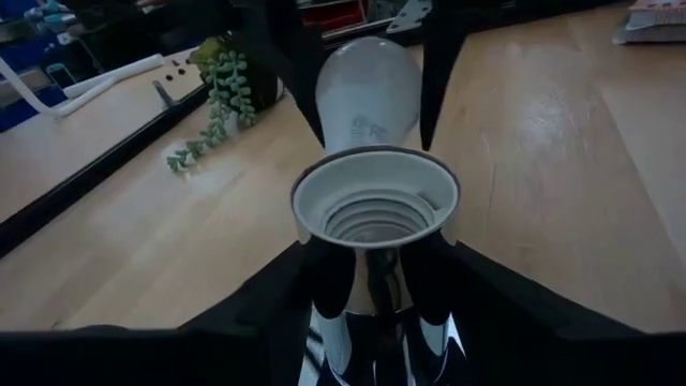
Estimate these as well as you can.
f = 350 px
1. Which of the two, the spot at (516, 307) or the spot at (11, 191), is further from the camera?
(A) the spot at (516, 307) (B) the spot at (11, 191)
B
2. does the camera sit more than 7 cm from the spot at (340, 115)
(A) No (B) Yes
B
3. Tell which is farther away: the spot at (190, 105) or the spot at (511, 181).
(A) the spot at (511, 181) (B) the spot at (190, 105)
B
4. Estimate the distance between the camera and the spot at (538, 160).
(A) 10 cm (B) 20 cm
B
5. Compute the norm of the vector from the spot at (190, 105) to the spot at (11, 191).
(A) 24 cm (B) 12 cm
A
